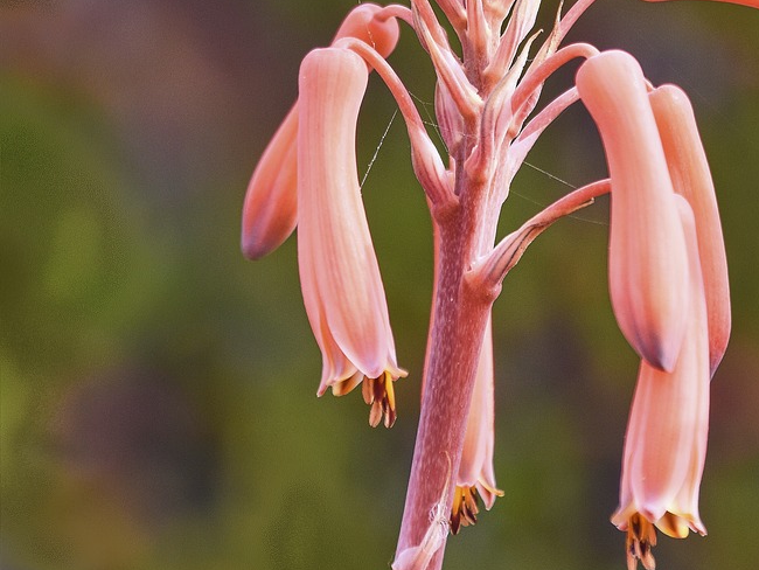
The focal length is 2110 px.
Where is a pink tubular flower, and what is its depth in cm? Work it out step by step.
Pixel: (669, 435)
Edges: (645, 567), (690, 210)
Span in pixels = √((690 - 645)² + (567 - 210)²) = 360 px
Actual span ≈ 3.5 cm
Distance = focal length × actual span / span in pixels = 2110 × 3.5 / 360 = 20.5 cm
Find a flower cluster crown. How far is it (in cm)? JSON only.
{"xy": [478, 4], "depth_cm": 21.7}
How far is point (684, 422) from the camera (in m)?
0.205
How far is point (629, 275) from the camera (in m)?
0.193
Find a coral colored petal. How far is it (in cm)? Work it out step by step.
Pixel: (340, 214)
Edges: (319, 51), (363, 375)
Span in pixels = √((363 - 319)² + (375 - 51)²) = 327 px
Actual span ≈ 3.3 cm
Distance = focal length × actual span / span in pixels = 2110 × 3.3 / 327 = 21.3 cm
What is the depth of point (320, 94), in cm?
21.7
